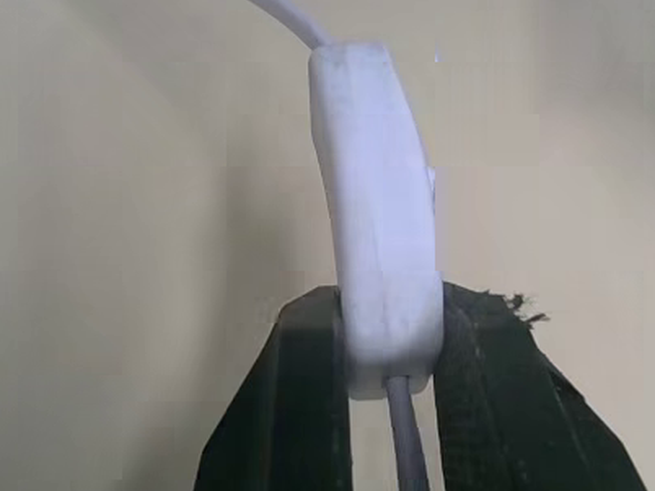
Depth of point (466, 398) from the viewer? 0.072 m
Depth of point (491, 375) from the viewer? 0.069 m
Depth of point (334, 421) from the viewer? 0.066 m
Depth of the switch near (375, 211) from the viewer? 0.086 m
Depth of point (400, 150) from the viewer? 0.091 m
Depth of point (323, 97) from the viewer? 0.096 m
